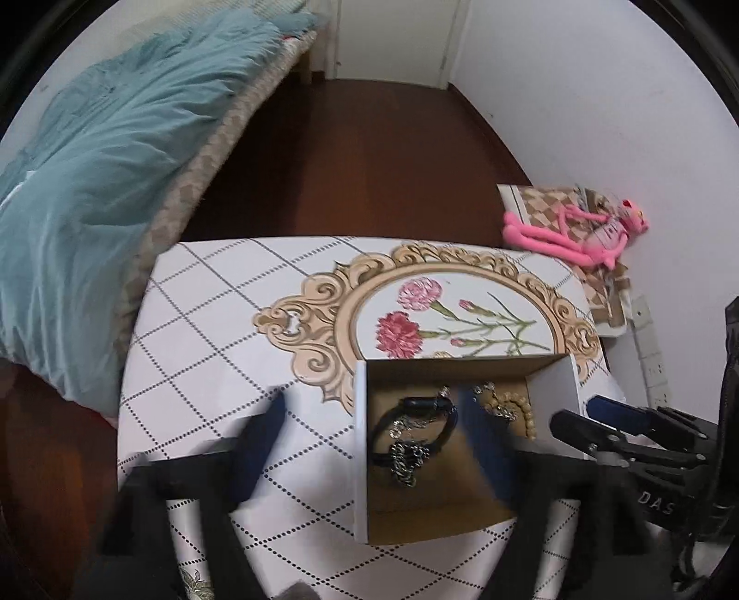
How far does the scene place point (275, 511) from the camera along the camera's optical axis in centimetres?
18.7

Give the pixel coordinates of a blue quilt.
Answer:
(92, 162)

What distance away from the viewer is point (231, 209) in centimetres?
91.5

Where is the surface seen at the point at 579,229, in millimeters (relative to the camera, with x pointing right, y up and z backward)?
(680, 278, -717)

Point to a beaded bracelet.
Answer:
[509, 412]

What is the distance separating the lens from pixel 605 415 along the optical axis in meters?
0.150

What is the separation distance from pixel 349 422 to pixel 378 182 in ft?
3.379

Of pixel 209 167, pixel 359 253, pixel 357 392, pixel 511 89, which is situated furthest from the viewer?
pixel 511 89

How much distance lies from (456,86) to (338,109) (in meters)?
1.036

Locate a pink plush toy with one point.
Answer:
(577,231)

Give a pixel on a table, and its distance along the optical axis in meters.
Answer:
(207,323), 0.253 meters

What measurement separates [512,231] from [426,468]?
648mm

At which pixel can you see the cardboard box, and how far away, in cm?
(360, 442), 15.8 cm

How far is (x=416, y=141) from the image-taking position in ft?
4.060

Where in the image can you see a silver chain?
(406, 461)

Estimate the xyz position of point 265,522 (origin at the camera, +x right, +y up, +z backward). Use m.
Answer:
(-0.090, -0.178, -0.181)

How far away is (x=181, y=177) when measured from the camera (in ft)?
1.127

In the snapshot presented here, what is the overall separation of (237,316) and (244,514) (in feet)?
0.623

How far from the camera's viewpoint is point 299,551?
17.2 cm

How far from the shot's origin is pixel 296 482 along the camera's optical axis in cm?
20.2

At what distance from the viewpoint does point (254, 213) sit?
916 mm

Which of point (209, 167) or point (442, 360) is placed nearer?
point (442, 360)

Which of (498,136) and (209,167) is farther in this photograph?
(498,136)
